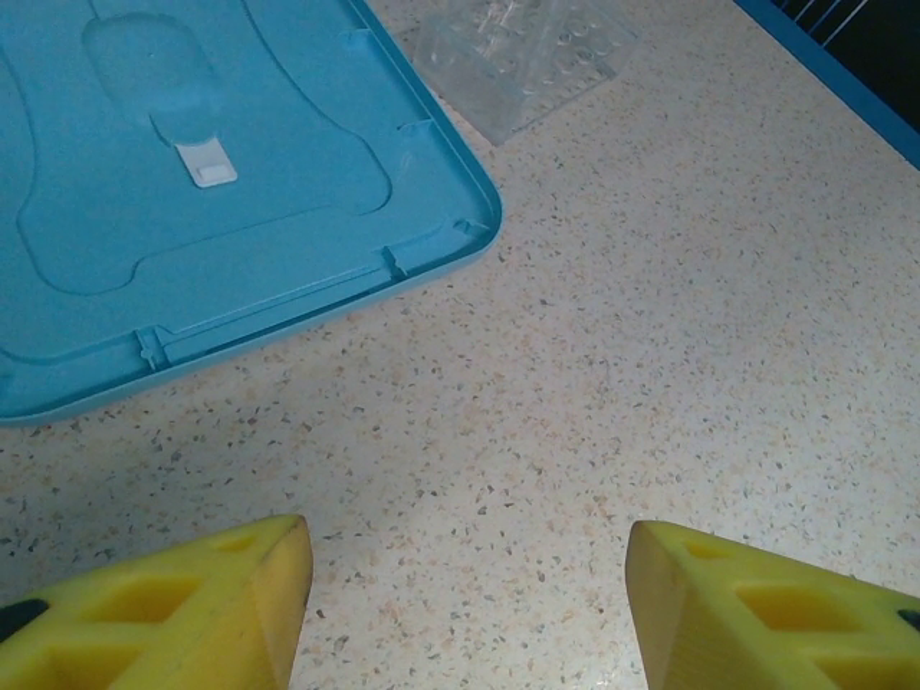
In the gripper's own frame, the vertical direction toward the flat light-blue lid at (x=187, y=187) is up.
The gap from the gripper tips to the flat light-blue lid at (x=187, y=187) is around 226 mm.
